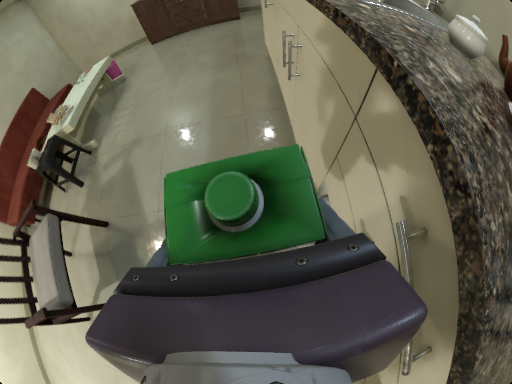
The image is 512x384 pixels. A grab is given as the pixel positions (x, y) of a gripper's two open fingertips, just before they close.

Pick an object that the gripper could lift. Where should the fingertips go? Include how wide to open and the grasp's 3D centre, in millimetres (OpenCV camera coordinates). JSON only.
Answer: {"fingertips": [[199, 229], [270, 175]], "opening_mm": 48, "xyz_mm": [-11, 6, 100]}

